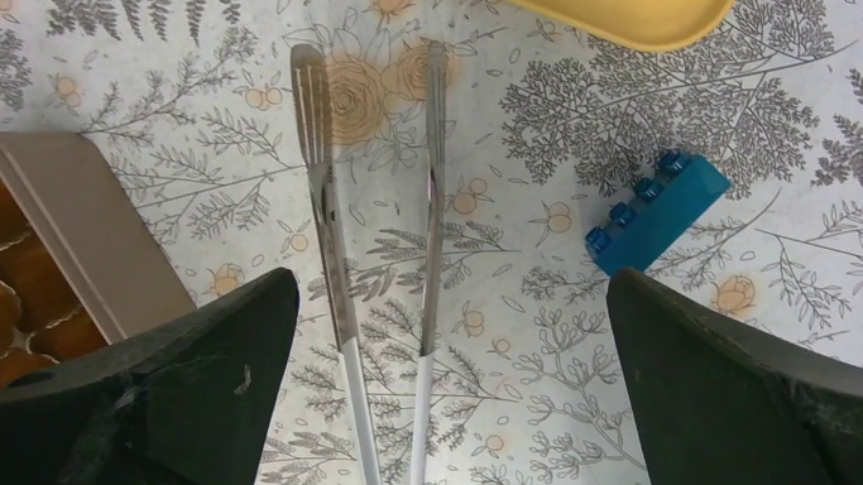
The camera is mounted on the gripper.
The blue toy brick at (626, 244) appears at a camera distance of 237 mm.
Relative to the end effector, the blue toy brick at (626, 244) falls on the right.
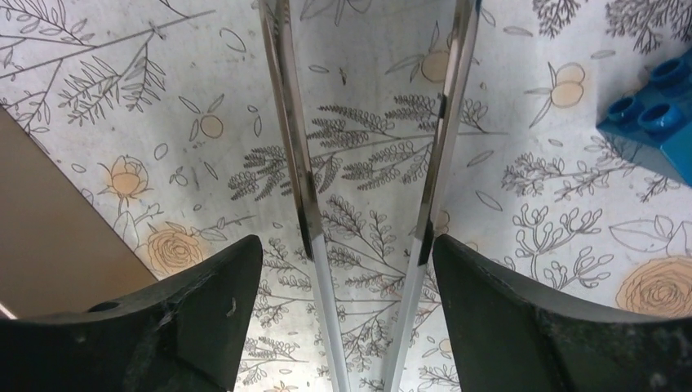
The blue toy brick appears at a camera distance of 106 mm.
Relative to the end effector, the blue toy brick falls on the right.
